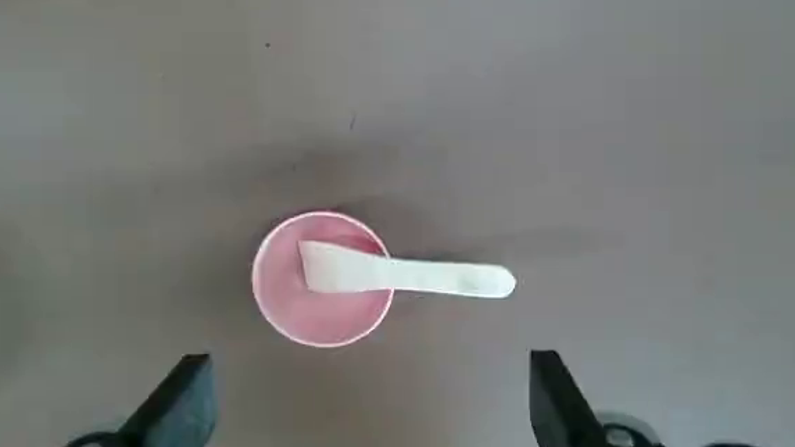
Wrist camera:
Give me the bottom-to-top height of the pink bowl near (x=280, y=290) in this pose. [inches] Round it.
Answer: 2 inches
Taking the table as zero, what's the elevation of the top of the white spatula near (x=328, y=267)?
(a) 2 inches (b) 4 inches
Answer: b
